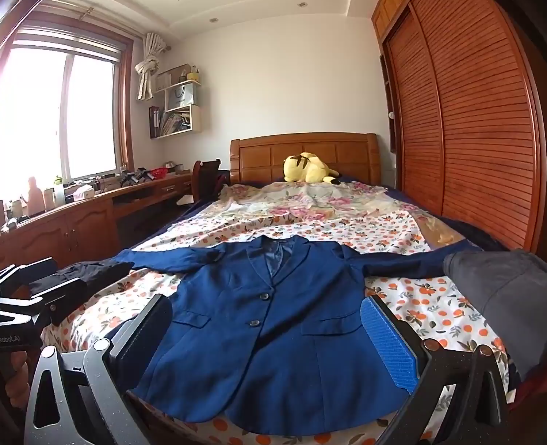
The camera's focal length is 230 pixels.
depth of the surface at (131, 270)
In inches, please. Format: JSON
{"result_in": 24.0}
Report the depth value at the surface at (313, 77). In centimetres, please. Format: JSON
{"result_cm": 182.5}
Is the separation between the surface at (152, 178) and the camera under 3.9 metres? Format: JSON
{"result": true}
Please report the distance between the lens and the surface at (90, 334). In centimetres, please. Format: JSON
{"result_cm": 30.0}
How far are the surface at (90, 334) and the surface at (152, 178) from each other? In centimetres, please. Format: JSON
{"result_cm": 169.8}
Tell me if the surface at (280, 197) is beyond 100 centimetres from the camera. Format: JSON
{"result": true}
